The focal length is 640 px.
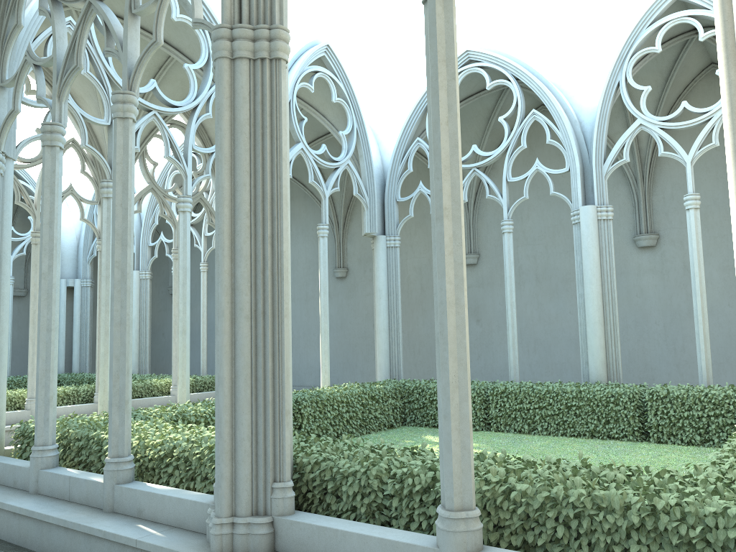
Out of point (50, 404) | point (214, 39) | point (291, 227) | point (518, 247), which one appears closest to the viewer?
point (214, 39)

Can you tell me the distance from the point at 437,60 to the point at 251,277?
1.92m

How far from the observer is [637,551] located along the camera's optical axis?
340 centimetres

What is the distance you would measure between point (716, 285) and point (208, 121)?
12.5 m

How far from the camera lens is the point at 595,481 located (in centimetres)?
356

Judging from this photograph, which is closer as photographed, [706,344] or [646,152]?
[706,344]

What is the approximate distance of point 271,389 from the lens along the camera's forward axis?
14.5 feet

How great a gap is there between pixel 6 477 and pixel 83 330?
16.0 m

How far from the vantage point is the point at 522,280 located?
16782 millimetres

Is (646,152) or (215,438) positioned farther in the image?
(646,152)

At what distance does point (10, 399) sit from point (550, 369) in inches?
479

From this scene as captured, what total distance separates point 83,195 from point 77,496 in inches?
814

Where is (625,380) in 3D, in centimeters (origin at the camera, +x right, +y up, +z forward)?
(610, -247, 1508)

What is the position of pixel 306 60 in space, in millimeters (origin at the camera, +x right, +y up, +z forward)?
(-1192, 4175, 12362)

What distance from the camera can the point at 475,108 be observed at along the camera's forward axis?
53.2ft

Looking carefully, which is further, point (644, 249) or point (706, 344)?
point (644, 249)

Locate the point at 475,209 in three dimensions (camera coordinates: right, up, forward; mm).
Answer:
(2982, 1845, 17687)

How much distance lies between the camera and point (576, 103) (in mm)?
12484

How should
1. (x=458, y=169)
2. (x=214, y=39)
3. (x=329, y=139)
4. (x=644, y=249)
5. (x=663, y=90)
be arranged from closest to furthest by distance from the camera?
(x=458, y=169)
(x=214, y=39)
(x=663, y=90)
(x=644, y=249)
(x=329, y=139)

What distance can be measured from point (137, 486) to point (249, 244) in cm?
241

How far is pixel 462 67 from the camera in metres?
13.4

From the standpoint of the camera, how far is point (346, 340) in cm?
2014

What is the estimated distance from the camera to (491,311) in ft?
56.6
